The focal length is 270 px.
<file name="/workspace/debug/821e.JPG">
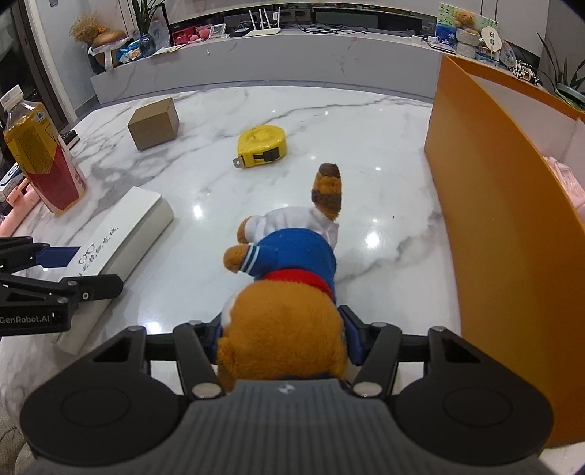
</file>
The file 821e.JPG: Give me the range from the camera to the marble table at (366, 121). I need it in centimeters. Its depth is about 30.4 cm.
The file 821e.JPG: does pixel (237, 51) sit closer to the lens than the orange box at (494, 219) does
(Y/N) N.
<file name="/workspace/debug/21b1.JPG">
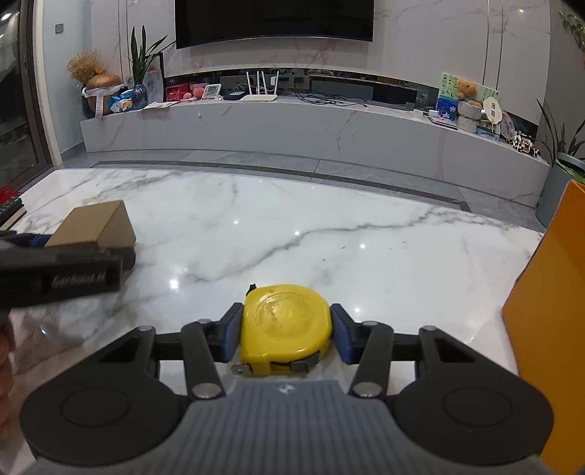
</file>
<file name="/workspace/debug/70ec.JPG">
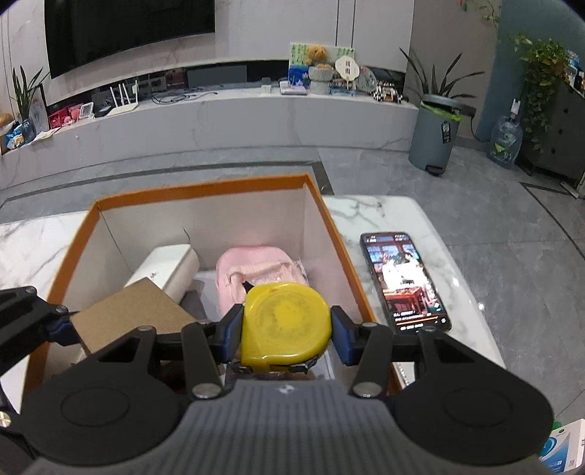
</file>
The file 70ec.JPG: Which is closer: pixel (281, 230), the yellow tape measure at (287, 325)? The yellow tape measure at (287, 325), it seems.
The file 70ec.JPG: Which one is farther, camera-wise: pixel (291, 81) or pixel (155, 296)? It's pixel (291, 81).
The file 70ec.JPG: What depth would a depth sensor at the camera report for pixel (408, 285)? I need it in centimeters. The camera is 28.5 cm from pixel (408, 285).
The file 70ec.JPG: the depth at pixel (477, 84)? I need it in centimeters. Estimated at 138.4 cm.
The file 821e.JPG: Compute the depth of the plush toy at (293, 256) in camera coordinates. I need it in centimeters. Roughly 11.6 cm.
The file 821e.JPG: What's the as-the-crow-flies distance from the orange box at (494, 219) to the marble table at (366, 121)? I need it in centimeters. Close to 22.9 cm.
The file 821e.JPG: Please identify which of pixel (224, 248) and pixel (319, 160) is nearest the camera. The nearer one is pixel (224, 248).
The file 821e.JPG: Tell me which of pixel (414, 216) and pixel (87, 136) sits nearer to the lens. The closer one is pixel (414, 216).
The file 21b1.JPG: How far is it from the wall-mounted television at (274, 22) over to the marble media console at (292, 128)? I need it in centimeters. Just about 64.2 cm.
